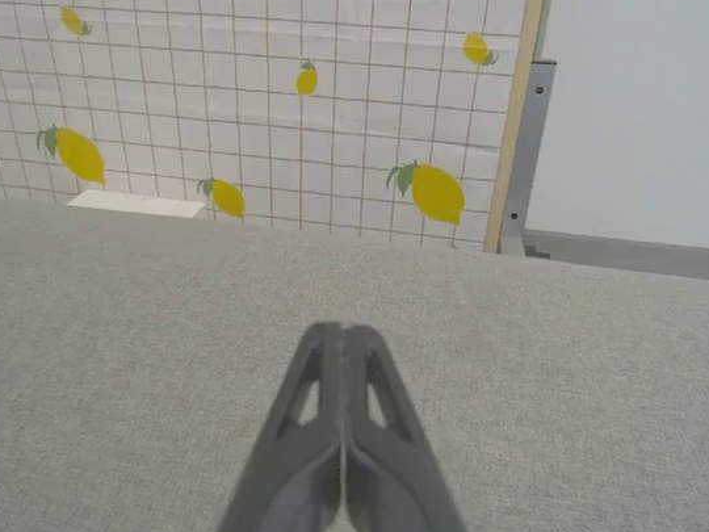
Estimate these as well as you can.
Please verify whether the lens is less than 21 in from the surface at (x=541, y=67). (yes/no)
no
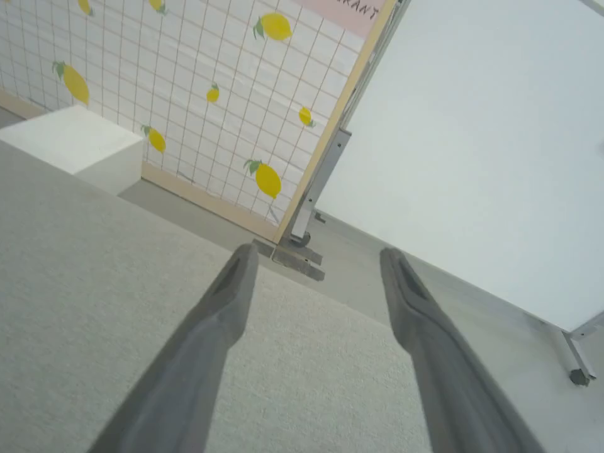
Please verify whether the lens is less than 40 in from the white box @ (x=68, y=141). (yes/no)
yes
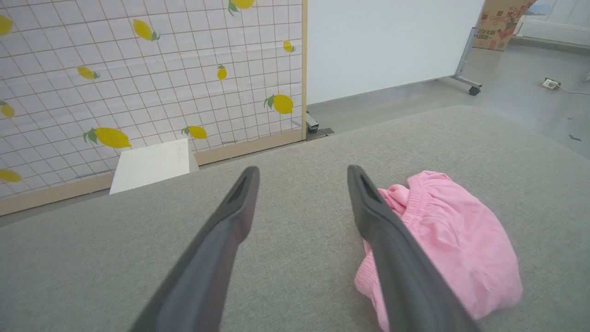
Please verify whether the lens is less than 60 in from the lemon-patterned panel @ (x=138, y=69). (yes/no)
yes
